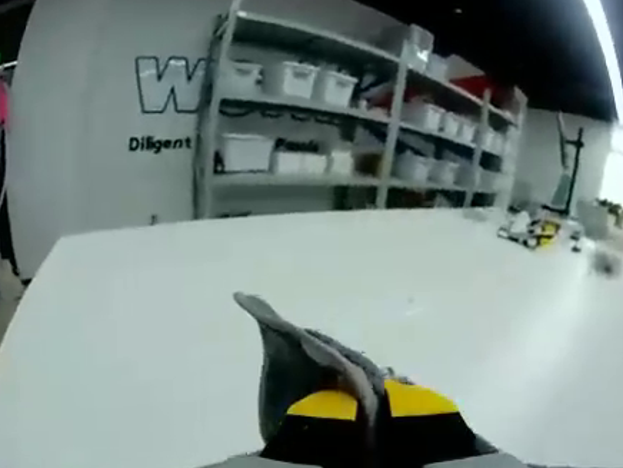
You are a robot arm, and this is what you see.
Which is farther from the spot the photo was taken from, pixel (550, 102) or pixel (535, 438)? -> pixel (550, 102)
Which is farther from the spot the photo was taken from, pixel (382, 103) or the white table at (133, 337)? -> pixel (382, 103)
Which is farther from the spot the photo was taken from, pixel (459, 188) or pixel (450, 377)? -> pixel (459, 188)
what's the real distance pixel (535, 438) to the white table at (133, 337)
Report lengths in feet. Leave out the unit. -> 1.7
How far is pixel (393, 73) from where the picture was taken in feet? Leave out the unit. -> 8.7
